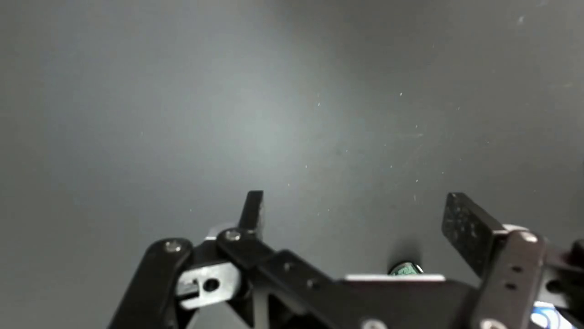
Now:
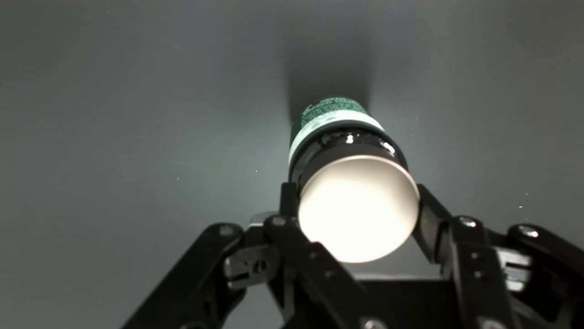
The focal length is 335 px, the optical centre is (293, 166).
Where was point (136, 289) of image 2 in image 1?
[93, 246]
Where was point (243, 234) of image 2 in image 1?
on the gripper
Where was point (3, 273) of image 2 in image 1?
out of view
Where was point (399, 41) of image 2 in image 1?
[193, 23]
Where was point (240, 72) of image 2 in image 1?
[101, 72]
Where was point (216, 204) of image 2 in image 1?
[124, 166]
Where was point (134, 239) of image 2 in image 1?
[77, 209]
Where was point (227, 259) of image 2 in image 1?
on the gripper
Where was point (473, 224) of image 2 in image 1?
on the gripper
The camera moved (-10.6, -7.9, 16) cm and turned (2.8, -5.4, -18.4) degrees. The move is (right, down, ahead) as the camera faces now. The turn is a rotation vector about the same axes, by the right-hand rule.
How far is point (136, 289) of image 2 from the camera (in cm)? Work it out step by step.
In image 1: (93, 246)
Lens distortion: small
Without the rotation = (93, 246) rotated by (-2.8, 5.4, 18.4) degrees = (115, 199)
Shift in y = 199 - 289 = -90 px
Pixels from centre = 199 - 166 = 33 px
Depth = (focal length * move down - pixels from centre * move ahead) / shift = (335 * (-7.9) - 33 * 16) / (-90) = (-2646.5 - 528) / (-90) = -3174.5 / (-90) = 35.3 cm
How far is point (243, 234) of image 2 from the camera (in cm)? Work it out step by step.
In image 1: it moves with the camera, so can't triangulate
Estimated depth ≈ 11.7 cm
